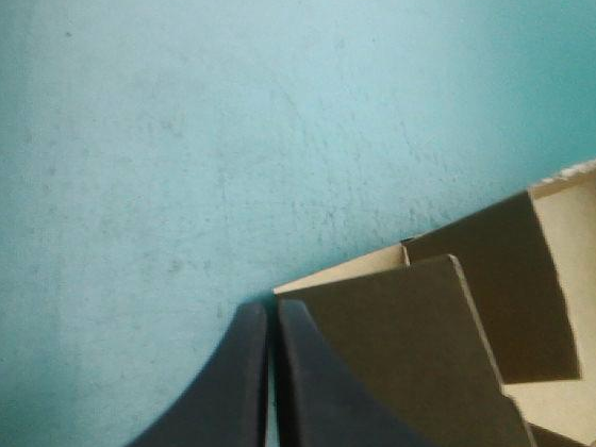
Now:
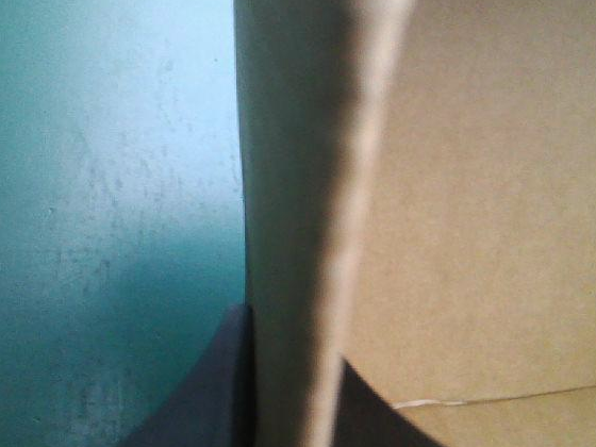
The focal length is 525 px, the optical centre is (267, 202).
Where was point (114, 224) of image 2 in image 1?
[329, 179]
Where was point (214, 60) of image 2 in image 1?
[372, 40]
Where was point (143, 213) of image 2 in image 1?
[348, 170]
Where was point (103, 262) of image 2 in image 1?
[328, 213]
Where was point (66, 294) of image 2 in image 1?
[306, 242]
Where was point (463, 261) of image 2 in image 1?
out of view
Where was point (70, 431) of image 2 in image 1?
hidden
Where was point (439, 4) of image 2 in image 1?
out of view
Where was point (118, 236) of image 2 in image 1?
[334, 191]
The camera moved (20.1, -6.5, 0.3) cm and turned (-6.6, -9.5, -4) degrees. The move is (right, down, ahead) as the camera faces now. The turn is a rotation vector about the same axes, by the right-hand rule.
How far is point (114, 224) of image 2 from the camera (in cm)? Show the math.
Same point in image 1: (329, 179)
Lens distortion: small
With the camera's turn undone = (329, 179) rotated by (6.6, 9.5, 4) degrees = (425, 124)
Parallax in x = 425 − 114 = 311 px
Pixels from centre = 425 − 267 = 158 px
Depth = (focal length × move right − pixels from centre × move ahead) / parallax = (525 × 20.1 − 158 × 0.3) / 311 = (10552.5 − 47.4) / 311 = 10505.1 / 311 = 33.8 cm
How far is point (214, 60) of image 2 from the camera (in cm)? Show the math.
Same point in image 1: (372, 40)
Lens distortion: small
With the camera's turn undone = (372, 40) rotated by (6.6, 9.5, 4) degrees = (488, -28)
Parallax in x = 488 − 214 = 274 px
Pixels from centre = 488 − 267 = 221 px
Depth = (focal length × move right − pixels from centre × move ahead) / parallax = (525 × 20.1 − 221 × 0.3) / 274 = (10552.5 − 66.3) / 274 = 10486.2 / 274 = 38.3 cm
